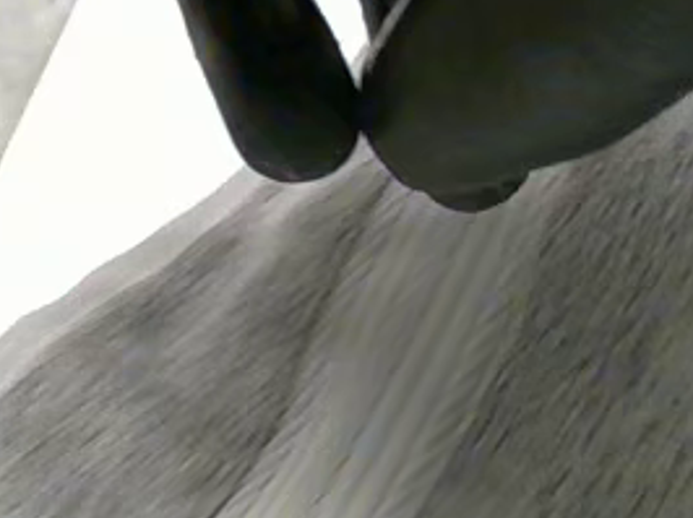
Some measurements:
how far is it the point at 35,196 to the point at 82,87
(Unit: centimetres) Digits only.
9.1
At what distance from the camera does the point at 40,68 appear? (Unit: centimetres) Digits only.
74.4
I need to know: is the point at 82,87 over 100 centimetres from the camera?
No
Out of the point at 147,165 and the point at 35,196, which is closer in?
point at 147,165
